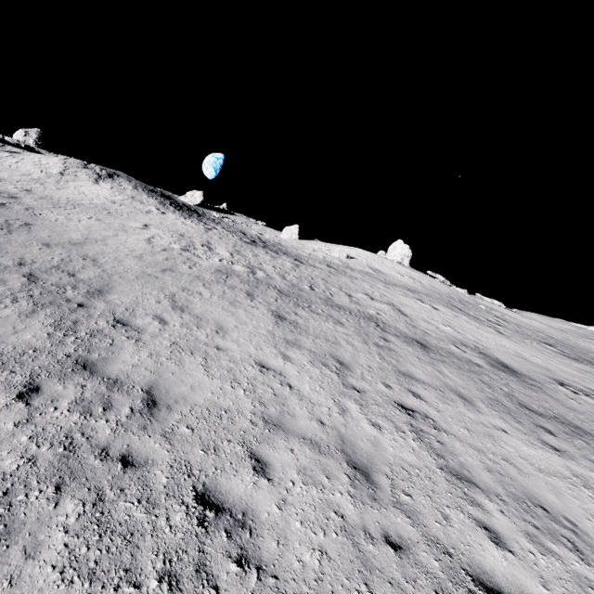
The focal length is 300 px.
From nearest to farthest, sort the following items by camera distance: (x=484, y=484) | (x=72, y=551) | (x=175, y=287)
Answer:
(x=72, y=551), (x=484, y=484), (x=175, y=287)

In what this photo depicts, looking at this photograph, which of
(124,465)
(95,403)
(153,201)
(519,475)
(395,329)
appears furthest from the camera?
(153,201)

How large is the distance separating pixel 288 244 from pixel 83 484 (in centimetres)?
3605

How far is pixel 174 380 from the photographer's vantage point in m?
6.59

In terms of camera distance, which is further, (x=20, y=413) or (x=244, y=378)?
(x=244, y=378)

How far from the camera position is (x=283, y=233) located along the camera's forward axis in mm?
44969

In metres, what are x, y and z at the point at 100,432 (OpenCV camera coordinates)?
(-3.14, 2.18, 4.76)

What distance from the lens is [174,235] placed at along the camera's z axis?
2178cm

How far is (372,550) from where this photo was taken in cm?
422

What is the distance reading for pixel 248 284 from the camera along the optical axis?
605 inches

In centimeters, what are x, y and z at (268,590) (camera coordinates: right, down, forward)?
(-33, 338, 342)

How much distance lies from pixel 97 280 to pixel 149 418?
7219mm

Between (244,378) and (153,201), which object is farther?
(153,201)

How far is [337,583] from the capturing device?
3697 mm

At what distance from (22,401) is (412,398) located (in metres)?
8.95

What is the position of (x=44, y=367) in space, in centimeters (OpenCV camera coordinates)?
(-492, 136, 577)

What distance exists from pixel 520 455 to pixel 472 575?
445cm

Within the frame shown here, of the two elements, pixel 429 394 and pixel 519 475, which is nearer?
pixel 519 475

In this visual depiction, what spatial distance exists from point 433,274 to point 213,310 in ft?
105

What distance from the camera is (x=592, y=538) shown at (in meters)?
5.55

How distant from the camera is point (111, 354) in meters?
6.82

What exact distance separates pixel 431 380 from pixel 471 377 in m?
2.51

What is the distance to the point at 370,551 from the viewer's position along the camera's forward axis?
4.20 meters
